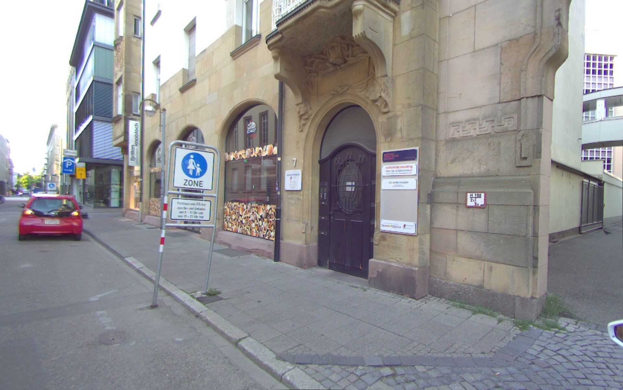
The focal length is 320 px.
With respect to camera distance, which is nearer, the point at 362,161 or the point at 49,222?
the point at 362,161

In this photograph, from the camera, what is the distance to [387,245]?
4.84m

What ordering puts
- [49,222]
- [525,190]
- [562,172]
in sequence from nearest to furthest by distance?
[525,190], [49,222], [562,172]

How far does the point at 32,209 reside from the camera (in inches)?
395

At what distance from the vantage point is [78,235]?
35.5 ft

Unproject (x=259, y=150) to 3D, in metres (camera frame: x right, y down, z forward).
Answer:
(-1.35, -1.12, 7.94)

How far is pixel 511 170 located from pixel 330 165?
10.2 ft

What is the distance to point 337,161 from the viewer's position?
6.02 m

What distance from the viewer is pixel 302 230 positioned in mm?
6348

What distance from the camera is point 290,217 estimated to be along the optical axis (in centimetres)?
670

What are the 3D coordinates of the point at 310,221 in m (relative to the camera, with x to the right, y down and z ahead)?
(-0.06, 0.46, 6.42)

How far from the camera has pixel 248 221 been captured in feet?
27.6

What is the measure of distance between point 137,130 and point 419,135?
15697 millimetres

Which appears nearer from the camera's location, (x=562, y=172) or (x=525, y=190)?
(x=525, y=190)

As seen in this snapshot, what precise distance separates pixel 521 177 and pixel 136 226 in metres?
13.1

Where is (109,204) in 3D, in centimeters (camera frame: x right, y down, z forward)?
(-1839, 62, 2881)

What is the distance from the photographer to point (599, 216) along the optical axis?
1735cm

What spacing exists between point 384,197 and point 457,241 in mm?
3743

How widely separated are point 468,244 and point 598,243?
7723 millimetres

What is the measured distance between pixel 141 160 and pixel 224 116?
29.5ft

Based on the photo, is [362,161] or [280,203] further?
[280,203]

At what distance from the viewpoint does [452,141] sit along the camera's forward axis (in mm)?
4501

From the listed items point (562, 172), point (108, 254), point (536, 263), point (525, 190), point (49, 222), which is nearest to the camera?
point (525, 190)
